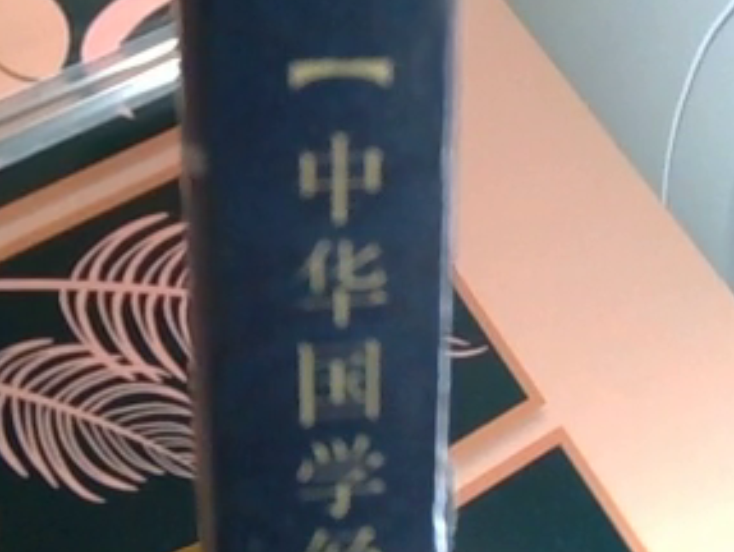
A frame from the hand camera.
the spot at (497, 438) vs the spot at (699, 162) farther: the spot at (699, 162)
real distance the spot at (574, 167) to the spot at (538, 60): 11 centimetres
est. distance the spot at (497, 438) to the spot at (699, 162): 188 centimetres
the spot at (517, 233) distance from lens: 87 centimetres
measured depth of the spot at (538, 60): 93 centimetres
